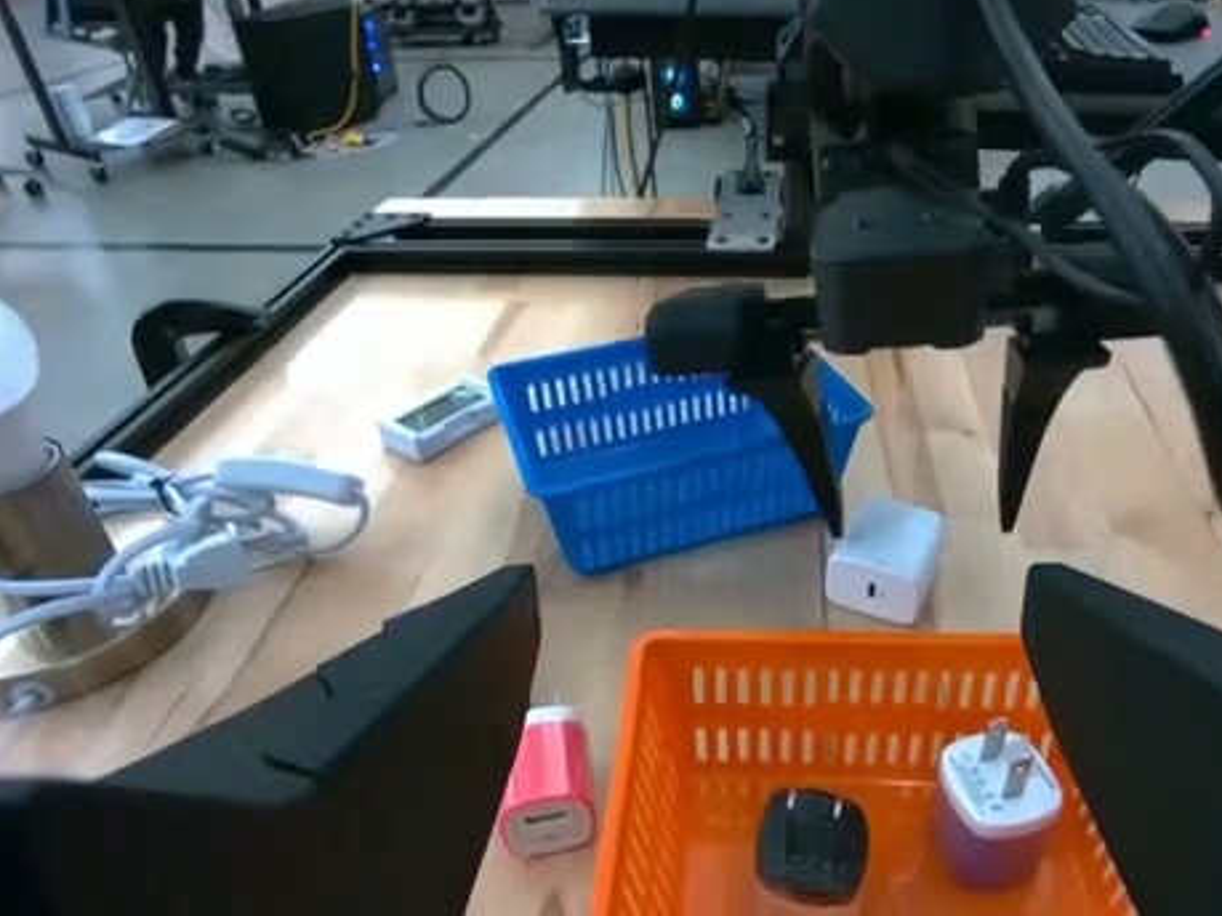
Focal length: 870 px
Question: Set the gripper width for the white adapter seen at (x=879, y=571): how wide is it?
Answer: 3.8 cm.

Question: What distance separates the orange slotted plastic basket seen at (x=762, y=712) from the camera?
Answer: 27.0 cm.

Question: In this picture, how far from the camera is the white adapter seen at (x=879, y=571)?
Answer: 33.9 cm.

